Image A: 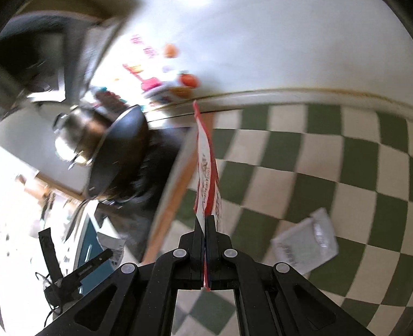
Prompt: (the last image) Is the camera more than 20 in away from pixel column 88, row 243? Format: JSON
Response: {"estimate": true}

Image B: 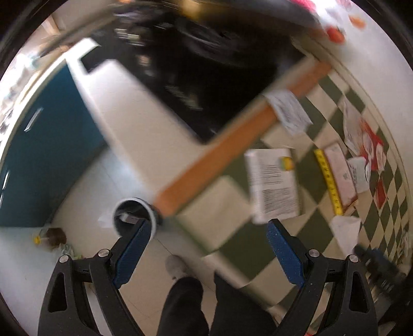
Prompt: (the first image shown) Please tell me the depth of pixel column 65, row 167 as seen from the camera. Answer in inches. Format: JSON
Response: {"estimate_in": 28.4}

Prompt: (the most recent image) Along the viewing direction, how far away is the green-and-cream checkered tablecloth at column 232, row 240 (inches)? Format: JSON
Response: {"estimate_in": 8.0}

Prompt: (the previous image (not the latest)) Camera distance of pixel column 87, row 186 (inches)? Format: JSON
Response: {"estimate_in": 17.1}

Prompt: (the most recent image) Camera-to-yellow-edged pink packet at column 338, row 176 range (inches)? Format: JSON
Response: {"estimate_in": 7.9}

